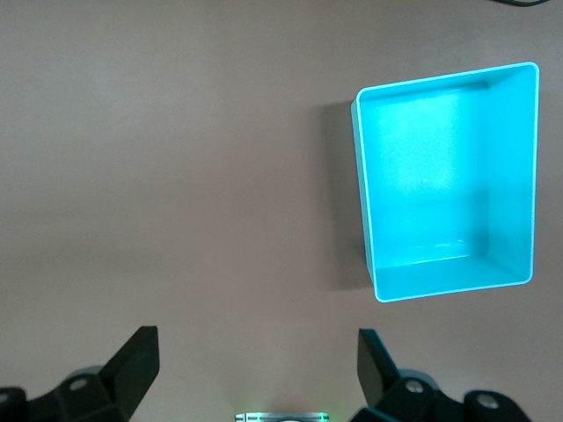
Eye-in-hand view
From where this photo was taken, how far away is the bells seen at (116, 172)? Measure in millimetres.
This photo doesn't show any bells.
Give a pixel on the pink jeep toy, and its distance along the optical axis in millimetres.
This photo doesn't show any pink jeep toy.
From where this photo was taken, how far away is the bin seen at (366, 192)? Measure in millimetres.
499 millimeters.
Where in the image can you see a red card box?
I don't see the red card box anywhere in the frame.
